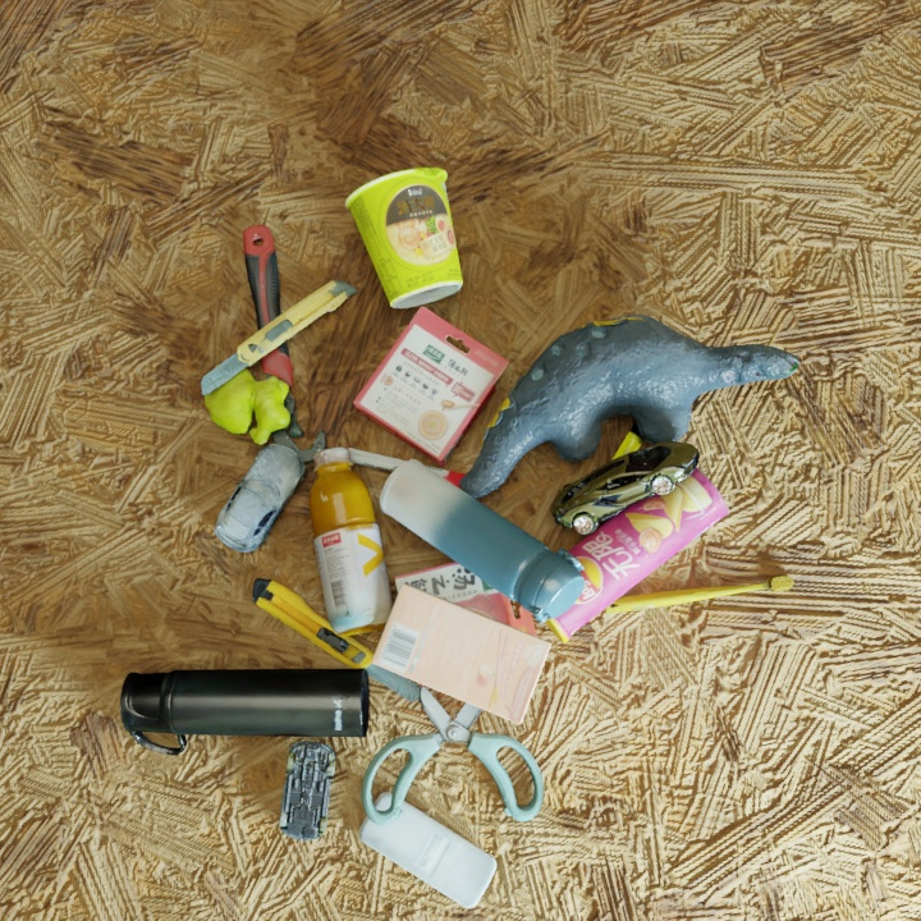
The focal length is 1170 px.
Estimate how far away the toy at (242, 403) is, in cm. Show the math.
Opposite edges: (208, 410), (289, 411)
True size across the view ≈ 8.6 cm
Size in the image = sqrt((289 - 208)^2 + (411 - 410)^2) = 81 px
Distance = focal length * true size / size in the image = 1170 * 8.6 / 81 = 124.2 cm
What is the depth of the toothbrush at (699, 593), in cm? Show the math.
Opposite edges: (609, 606), (793, 581)
True size across the view ≈ 18.8 cm
Size in the image = sqrt((793 - 609)^2 + (606 - 581)^2) = 186 px
Distance = focal length * true size / size in the image = 1170 * 18.8 / 186 = 118.3 cm
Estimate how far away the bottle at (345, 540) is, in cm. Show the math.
Opposite edges: (331, 448), (364, 633)
True size across the view ≈ 19.1 cm
Size in the image = sqrt((364 - 331)^2 + (633 - 448)^2) = 188 px
Distance = focal length * true size / size in the image = 1170 * 19.1 / 188 = 118.9 cm
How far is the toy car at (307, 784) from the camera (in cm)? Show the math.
Opposite edges: (314, 741), (302, 840)
True size across the view ≈ 9.9 cm
Size in the image = sqrt((314 - 302)^2 + (840 - 741)^2) = 100 px
Distance = focal length * true size / size in the image = 1170 * 9.9 / 100 = 115.8 cm
